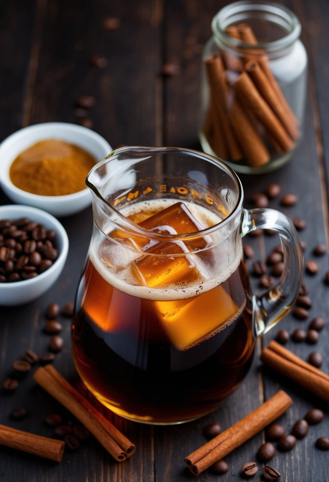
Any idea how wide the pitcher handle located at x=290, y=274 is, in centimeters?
4 centimeters.
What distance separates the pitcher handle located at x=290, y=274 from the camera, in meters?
0.51 meters.
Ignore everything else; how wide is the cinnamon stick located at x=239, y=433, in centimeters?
1 centimeter.
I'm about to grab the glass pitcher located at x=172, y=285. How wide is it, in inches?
4 inches.
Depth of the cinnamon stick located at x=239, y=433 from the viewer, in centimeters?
52 centimeters.
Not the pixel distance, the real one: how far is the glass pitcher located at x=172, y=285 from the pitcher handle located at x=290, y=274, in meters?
0.08 meters.
